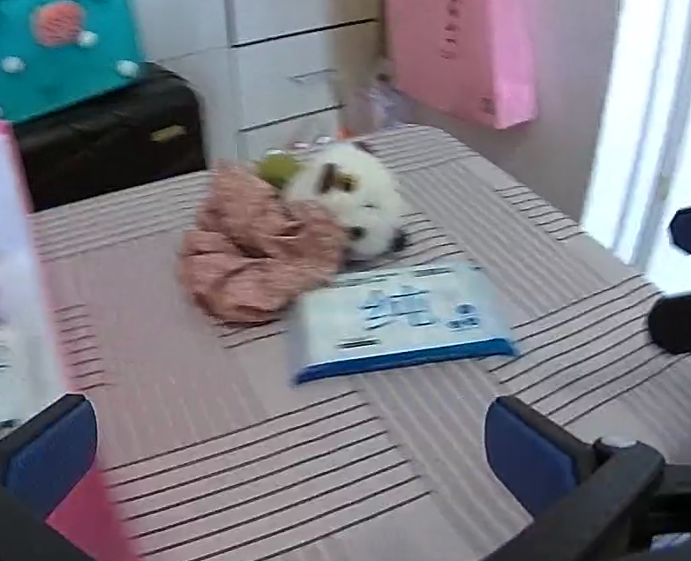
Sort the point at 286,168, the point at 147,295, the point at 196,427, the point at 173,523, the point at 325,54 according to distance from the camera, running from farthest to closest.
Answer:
the point at 325,54, the point at 286,168, the point at 147,295, the point at 196,427, the point at 173,523

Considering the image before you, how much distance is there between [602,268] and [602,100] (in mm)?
533

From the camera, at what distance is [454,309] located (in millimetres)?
390

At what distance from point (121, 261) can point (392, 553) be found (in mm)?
277

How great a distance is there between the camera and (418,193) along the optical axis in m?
0.521

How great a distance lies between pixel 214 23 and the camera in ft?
3.867

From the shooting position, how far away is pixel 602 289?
42.8 cm

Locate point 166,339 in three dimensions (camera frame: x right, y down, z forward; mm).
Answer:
(-106, 35, 382)

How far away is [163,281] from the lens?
425 mm

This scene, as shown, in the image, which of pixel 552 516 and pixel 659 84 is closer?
pixel 552 516

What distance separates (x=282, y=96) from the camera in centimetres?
135.4

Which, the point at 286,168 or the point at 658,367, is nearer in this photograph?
the point at 658,367

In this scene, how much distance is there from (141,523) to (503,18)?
886 millimetres

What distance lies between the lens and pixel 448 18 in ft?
3.390

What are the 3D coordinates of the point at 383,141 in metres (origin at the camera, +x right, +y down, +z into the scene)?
(0.036, -0.127, 0.594)

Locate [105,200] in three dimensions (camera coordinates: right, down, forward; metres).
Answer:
(-0.193, -0.064, 0.504)

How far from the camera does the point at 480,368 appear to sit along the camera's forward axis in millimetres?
371

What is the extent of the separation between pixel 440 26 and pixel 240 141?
51.0cm

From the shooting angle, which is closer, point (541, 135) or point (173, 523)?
point (173, 523)

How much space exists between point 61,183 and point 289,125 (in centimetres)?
58.4

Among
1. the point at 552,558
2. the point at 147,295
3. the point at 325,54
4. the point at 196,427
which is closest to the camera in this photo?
the point at 552,558

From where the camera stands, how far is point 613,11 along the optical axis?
2.622ft

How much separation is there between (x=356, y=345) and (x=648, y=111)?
2.502ft
